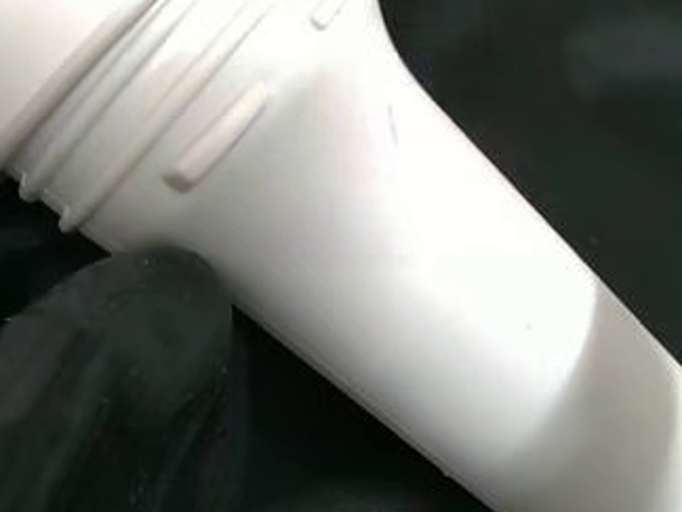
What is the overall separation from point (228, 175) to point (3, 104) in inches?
0.89

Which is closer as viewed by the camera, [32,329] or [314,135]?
[32,329]

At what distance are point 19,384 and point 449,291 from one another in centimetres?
5.2

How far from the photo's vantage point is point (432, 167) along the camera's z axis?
102 millimetres

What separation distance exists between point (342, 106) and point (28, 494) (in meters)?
0.050

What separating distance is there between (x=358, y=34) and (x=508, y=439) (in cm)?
5.4

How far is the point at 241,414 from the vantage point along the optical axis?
0.368 ft

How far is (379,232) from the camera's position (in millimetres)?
98

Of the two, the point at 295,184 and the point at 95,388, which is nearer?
the point at 95,388

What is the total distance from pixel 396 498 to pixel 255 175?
0.175 feet

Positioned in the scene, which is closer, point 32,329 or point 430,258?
point 32,329

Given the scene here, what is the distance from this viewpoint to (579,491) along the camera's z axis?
11.2 centimetres

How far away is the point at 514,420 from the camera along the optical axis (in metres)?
0.107

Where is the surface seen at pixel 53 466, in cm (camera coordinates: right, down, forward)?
(-2.0, 1.5, 6.3)

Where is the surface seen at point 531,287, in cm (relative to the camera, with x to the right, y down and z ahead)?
(2.5, 0.4, 10.8)

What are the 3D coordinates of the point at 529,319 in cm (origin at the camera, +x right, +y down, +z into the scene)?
(2.4, 0.8, 10.7)

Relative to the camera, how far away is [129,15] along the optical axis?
0.079m

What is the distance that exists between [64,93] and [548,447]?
72 millimetres

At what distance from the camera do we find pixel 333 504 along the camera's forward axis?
115 millimetres

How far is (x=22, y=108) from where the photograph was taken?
0.083 metres

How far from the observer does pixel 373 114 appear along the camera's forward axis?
0.313ft
